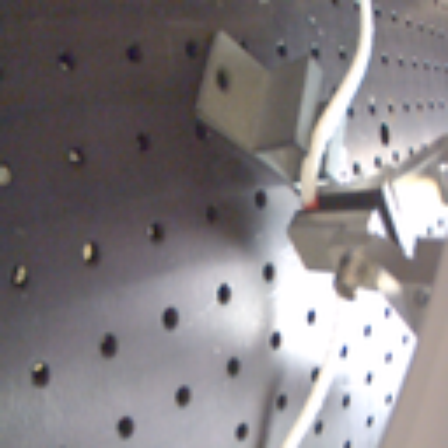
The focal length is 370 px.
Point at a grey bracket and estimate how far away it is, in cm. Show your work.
Position in the image: (267, 113)
Endpoints: (202, 90), (313, 123)
Size in pixels = √((313 − 202)² + (123 − 90)²) = 116 px
Real size ≈ 4.2 cm
Depth = focal length × real size ÷ size in pixels = 370 × 4.2 ÷ 116 = 13.4 cm
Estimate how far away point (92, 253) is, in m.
0.12
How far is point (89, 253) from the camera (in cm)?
12.8
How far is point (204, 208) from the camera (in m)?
0.14
